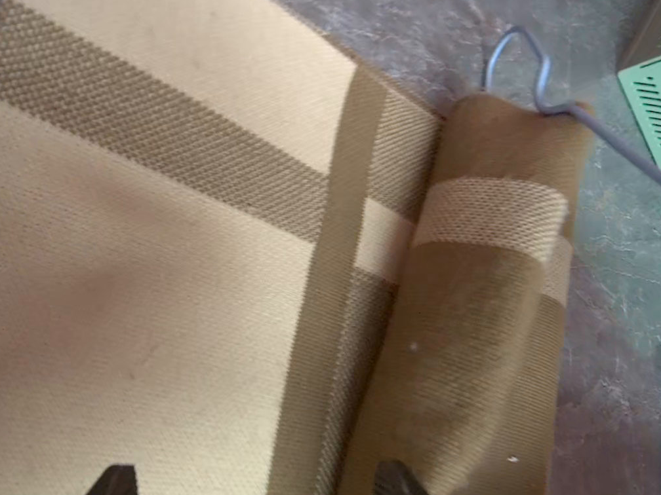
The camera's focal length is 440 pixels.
camera depth of the point at (578, 484) = 0.32 m
the point at (355, 221) z distance from camera = 0.20 m
Euclidean the point at (325, 451)–the point at (646, 365) = 0.32 m
camera range gap the point at (352, 4) over the point at (21, 219) = 0.11 m
